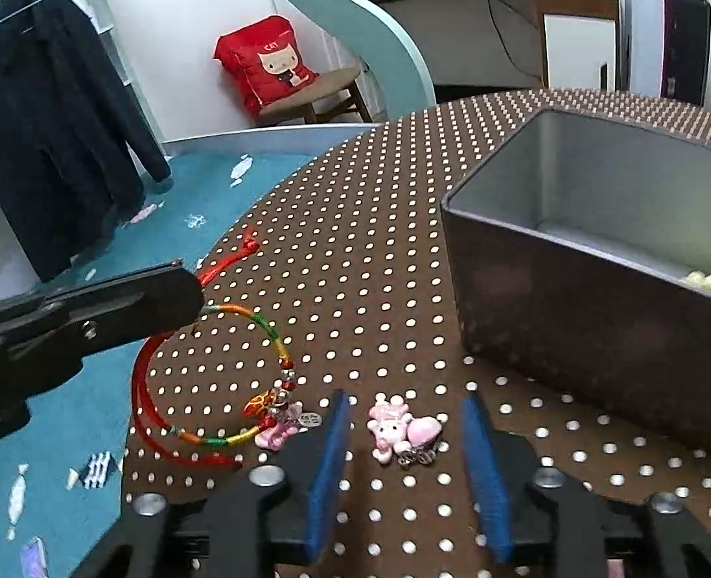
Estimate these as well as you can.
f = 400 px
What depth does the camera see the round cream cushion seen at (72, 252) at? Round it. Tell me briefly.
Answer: I can't tell, because I don't see any round cream cushion.
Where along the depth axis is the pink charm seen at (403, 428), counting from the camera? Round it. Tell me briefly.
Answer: It's roughly 14 centimeters from the lens.
